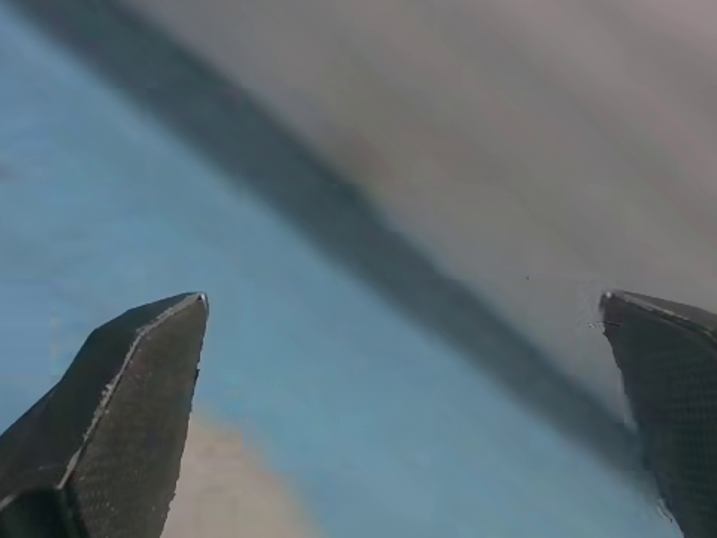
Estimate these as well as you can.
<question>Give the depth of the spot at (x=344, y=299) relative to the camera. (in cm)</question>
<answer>About 41.9 cm.</answer>
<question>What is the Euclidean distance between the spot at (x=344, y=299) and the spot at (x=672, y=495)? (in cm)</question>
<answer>About 33.6 cm.</answer>
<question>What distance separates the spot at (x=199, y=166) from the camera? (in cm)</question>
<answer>About 42.9 cm.</answer>
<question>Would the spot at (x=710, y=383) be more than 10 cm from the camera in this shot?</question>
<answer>No.</answer>
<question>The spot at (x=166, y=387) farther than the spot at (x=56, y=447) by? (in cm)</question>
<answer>About 2.4 cm.</answer>
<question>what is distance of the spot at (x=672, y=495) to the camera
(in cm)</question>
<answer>About 8.8 cm.</answer>
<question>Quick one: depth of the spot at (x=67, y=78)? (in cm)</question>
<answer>About 39.6 cm.</answer>
